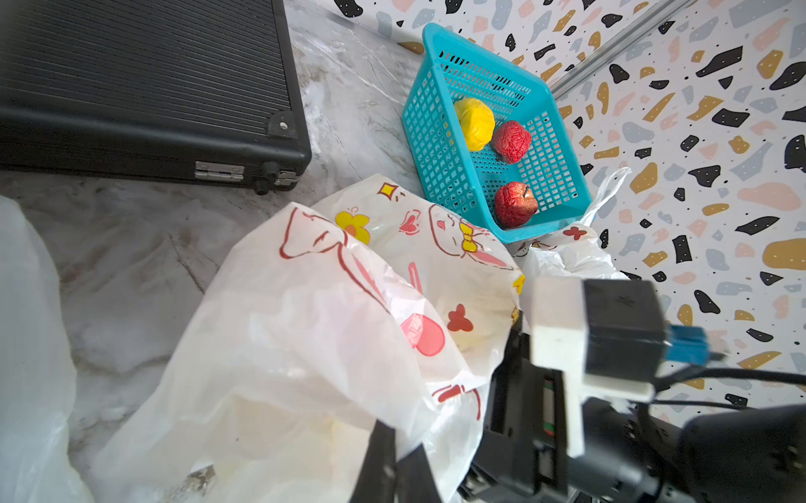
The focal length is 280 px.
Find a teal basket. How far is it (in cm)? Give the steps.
Position in the image: (463, 177)
Edges: (444, 28), (525, 239)
Span in pixels = sqrt((525 - 444)**2 + (239 - 28)**2) = 226 px
True span ~ 25.3 cm
Depth = focal length * true span / span in pixels = 280 * 25.3 / 226 = 31.3 cm
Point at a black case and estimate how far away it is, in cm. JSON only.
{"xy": [147, 89], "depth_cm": 18.0}
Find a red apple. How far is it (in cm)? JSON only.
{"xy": [516, 203], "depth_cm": 45.1}
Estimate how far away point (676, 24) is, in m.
0.552
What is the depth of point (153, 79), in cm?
18.3
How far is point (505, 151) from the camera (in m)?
0.514
